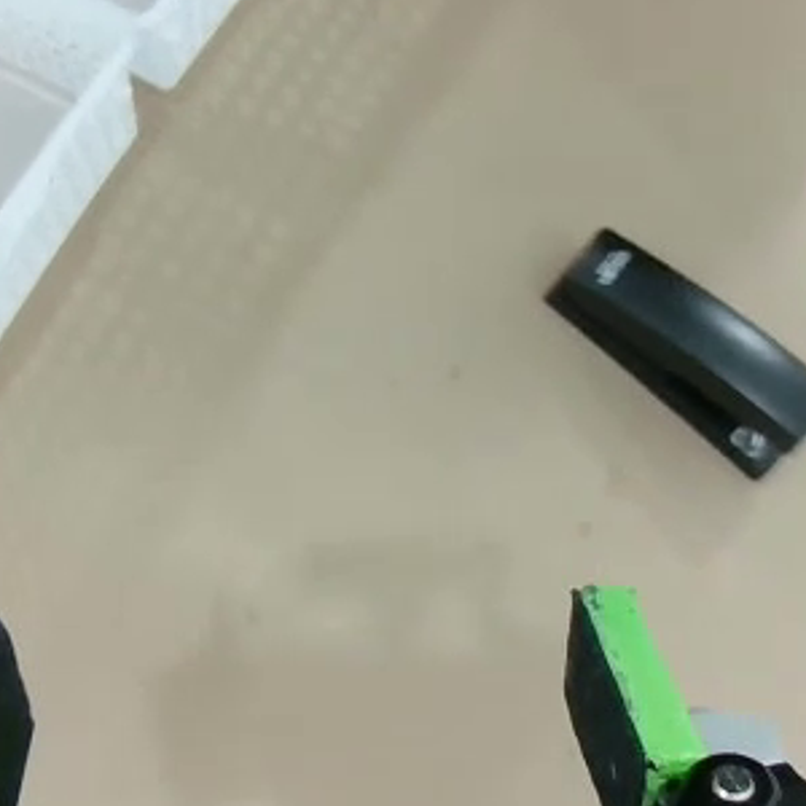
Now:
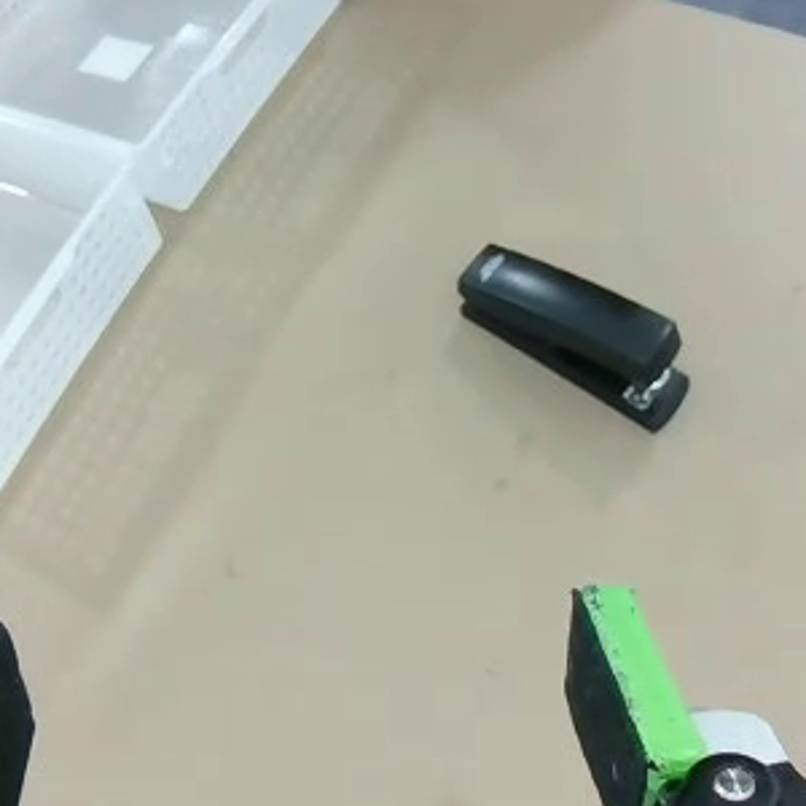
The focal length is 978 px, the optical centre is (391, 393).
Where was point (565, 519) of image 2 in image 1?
[655, 578]
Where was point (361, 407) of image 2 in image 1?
[418, 410]
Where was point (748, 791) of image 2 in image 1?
on the gripper
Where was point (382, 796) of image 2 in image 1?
out of view
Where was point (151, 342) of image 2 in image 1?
[126, 281]
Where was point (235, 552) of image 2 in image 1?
[254, 590]
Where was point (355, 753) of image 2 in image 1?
out of view
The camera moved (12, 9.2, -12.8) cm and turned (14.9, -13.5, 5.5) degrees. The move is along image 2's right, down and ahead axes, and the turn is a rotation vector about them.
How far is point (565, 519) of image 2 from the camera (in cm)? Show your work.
Same point in image 1: (655, 578)
Lens distortion: too large to triangulate
Estimated depth ≈ 44.1 cm
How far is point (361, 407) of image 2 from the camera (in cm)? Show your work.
Same point in image 1: (418, 410)
Lens distortion: small
Without the rotation = (418, 410) rotated by (-14.9, 13.5, -5.5) degrees = (676, 663)
Shift in x = 676 - 361 = 315 px
Pixels from centre = 676 - 391 = 285 px
Depth = (focal length × move right - pixels from centre × move ahead) / shift = (978 × 12 - 285 × (-12.8)) / 315 = (11736 - (-3648)) / 315 = 15384 / 315 = 48.8 cm
